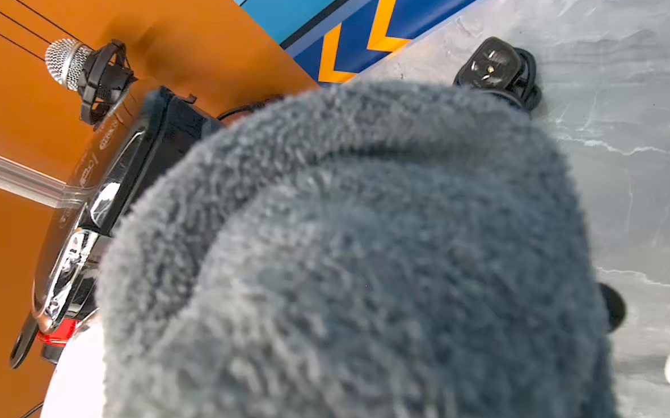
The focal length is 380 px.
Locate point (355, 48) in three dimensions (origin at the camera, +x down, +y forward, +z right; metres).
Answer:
(-0.189, 0.518, 0.026)

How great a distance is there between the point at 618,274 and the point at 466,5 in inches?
12.45

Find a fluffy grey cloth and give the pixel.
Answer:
[353, 333]

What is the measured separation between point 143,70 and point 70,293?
381 millimetres

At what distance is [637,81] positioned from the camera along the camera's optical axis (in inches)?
11.68

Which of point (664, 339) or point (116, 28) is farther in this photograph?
point (116, 28)

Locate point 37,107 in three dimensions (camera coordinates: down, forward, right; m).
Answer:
(-0.147, 0.621, -0.476)

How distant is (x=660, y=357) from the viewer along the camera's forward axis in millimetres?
224

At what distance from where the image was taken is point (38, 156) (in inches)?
28.64

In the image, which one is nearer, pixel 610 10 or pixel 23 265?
pixel 610 10

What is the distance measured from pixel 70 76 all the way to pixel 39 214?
0.496m

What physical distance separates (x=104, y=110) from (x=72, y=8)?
0.129 meters

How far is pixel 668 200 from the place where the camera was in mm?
255

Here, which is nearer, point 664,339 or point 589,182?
point 664,339

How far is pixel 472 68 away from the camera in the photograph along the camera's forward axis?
0.349 metres

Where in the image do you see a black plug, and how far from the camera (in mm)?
(497, 64), 338 mm

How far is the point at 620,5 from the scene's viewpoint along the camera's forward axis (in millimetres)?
328

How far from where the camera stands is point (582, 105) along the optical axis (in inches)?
12.41

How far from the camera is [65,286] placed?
0.881ft
